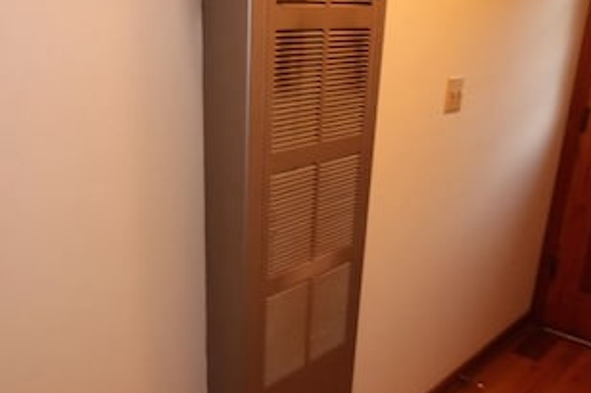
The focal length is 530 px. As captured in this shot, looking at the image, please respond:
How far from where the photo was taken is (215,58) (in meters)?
1.02

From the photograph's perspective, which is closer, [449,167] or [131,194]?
[131,194]

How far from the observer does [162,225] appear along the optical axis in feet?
3.51

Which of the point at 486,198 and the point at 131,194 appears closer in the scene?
the point at 131,194

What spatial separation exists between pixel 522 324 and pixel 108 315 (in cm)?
256

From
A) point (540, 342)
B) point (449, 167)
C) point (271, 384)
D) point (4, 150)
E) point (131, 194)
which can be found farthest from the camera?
point (540, 342)

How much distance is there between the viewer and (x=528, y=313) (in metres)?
3.06

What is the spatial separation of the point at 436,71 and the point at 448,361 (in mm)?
1275

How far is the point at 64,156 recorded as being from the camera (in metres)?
0.88

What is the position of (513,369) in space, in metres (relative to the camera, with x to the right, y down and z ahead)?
(0.99, 0.81, 2.69)

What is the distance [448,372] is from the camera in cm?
243

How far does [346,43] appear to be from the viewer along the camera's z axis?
3.81 ft

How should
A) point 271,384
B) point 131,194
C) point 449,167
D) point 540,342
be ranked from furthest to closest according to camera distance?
1. point 540,342
2. point 449,167
3. point 271,384
4. point 131,194

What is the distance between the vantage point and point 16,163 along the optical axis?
81 cm

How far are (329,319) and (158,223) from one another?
1.70 feet

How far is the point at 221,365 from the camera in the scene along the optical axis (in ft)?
3.88

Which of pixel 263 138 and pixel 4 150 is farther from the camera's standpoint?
pixel 263 138

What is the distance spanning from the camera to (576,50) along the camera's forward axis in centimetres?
270

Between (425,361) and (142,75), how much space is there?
1.72 meters

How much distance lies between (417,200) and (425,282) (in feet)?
1.18

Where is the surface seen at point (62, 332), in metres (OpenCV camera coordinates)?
(-0.44, 0.26, 0.94)

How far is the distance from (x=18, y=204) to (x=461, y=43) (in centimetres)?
152

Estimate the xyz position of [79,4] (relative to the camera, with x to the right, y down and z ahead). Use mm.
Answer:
(-366, -324, 849)
